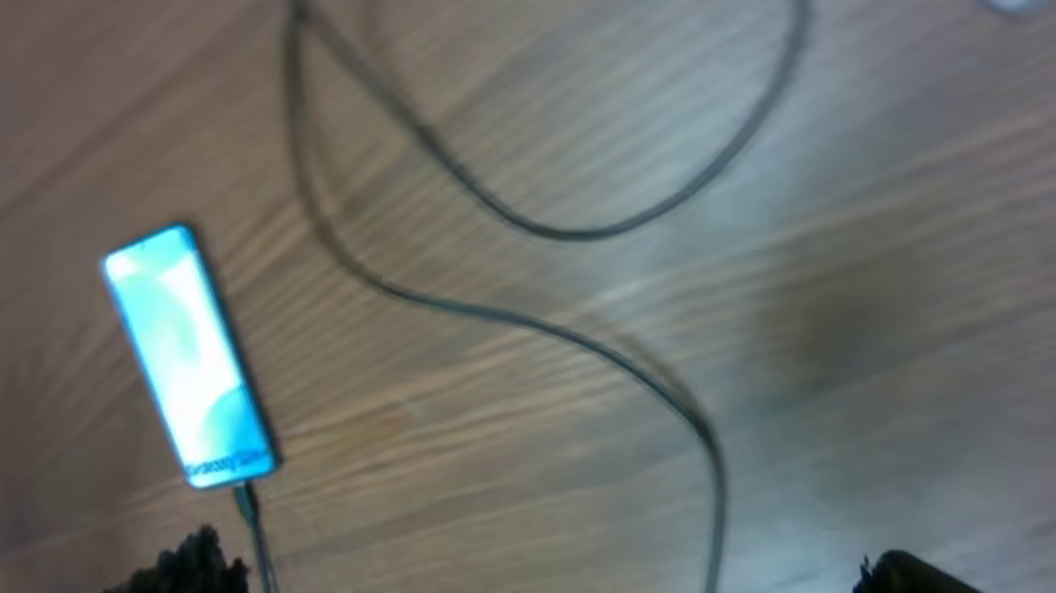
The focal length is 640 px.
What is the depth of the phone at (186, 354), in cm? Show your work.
Real size ~ 15.6 cm
Edge pixels: (142, 238), (234, 481)
Size in pixels = sqrt((234 - 142)**2 + (481 - 238)**2) = 260 px
Depth = focal length * real size / size in pixels = 640 * 15.6 / 260 = 38.4 cm
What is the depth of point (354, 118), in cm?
32.7
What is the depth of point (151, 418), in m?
0.413
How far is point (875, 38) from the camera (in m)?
0.252
